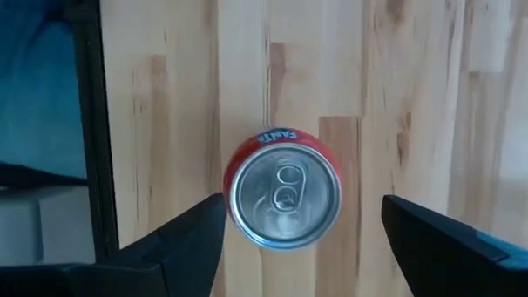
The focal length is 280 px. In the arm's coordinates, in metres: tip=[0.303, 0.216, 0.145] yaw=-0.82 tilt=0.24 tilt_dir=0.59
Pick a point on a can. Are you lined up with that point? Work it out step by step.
Can: pixel (281, 181)
Where the gripper would land: (303, 188)
Offset right in the picture ≈ -0.011 m
Offset up in the picture ≈ 0.003 m
Picture right, in the arm's axes = (cos(yaw), sin(yaw)) = (cos(-0.82), sin(-0.82)) = (0.682, -0.731)
Picture up, in the arm's axes = (-sin(yaw), cos(yaw)) = (0.731, 0.682)
Move = offset right × picture right + offset up × picture up = -0.011 × (0.682, -0.731) + 0.003 × (0.731, 0.682) = (-0.005, 0.010) m
Goal = tip + move = (0.303, 0.216) + (-0.005, 0.010) = (0.298, 0.226) m
Distance to move = √((-0.005)² + 0.010²) = 0.011 m
Lined up (within 0.02 m)? 0.011 < 0.02, so yes
